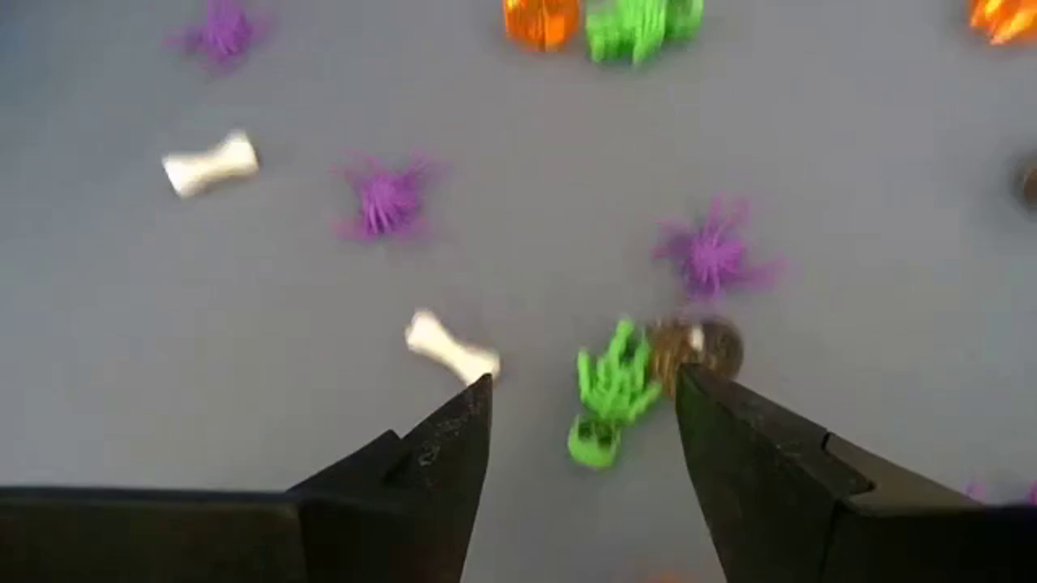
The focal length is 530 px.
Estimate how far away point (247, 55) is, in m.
0.17
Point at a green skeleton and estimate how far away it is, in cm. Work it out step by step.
Position in the image: (621, 394)
Edges: (610, 465), (625, 319)
Apparent size = √((625 − 610)² + (465 − 319)²) = 147 px
Actual size ≈ 3.5 cm
Distance from the camera = focal length × actual size / apparent size = 530 × 3.5 / 147 = 12.6 cm
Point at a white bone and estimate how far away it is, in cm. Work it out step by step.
Position in the image: (200, 169)
Edges: (170, 179), (252, 149)
Apparent size = √((252 − 170)² + (179 − 149)²) = 87 px
Actual size ≈ 2.5 cm
Distance from the camera = focal length × actual size / apparent size = 530 × 2.5 / 87 = 15.2 cm
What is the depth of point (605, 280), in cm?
14.0
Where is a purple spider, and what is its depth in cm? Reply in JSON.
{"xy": [386, 188], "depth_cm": 14.8}
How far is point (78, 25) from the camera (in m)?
0.17
